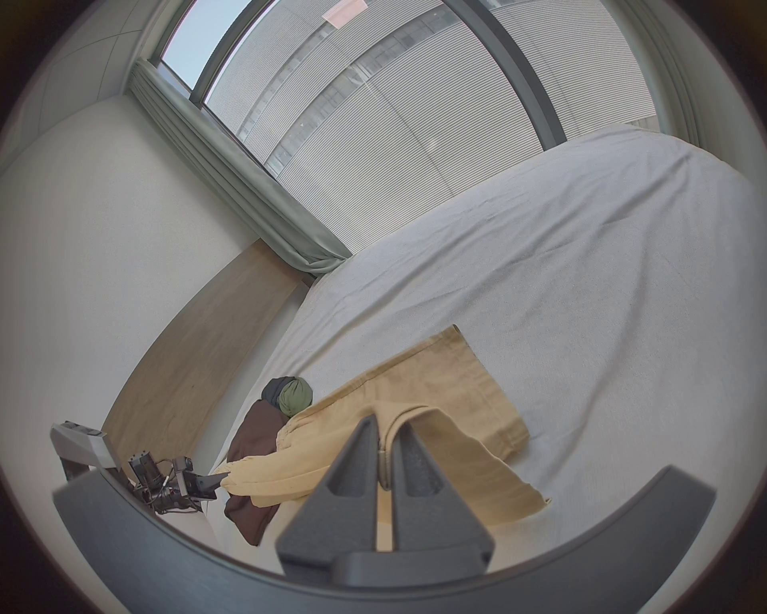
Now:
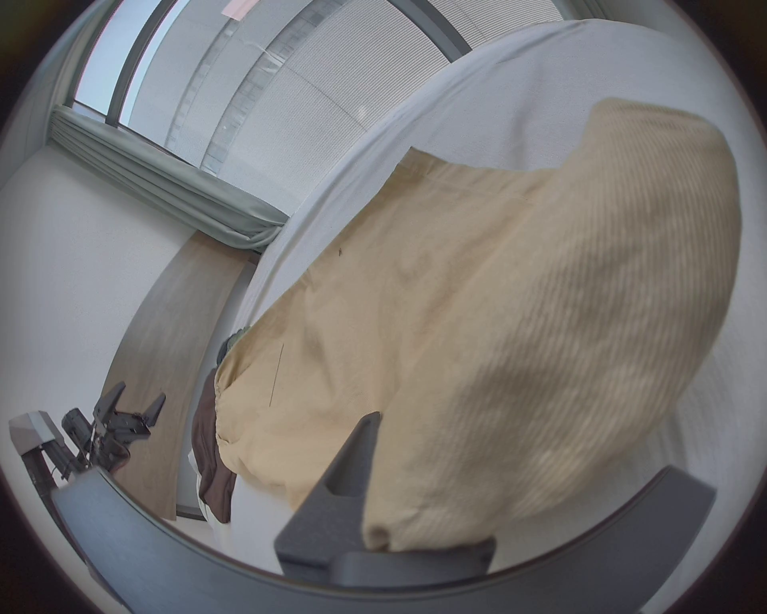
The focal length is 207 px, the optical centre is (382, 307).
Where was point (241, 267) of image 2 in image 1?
[293, 287]
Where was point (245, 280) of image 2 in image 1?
[294, 301]
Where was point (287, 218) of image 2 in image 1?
[347, 255]
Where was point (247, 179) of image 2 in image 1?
[319, 205]
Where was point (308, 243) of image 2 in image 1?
[384, 342]
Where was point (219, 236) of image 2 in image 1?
[280, 252]
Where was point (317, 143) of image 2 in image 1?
[395, 192]
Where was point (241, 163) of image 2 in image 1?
[318, 189]
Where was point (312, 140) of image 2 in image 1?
[392, 188]
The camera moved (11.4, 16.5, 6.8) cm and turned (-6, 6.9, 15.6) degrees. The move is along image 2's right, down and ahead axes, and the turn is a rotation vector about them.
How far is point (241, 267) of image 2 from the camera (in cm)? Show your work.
In image 1: (293, 287)
Lens distortion: too large to triangulate
Depth by eye ≈ 109.9 cm
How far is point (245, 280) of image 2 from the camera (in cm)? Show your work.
In image 1: (294, 301)
Lens distortion: too large to triangulate
Depth by eye ≈ 112.2 cm
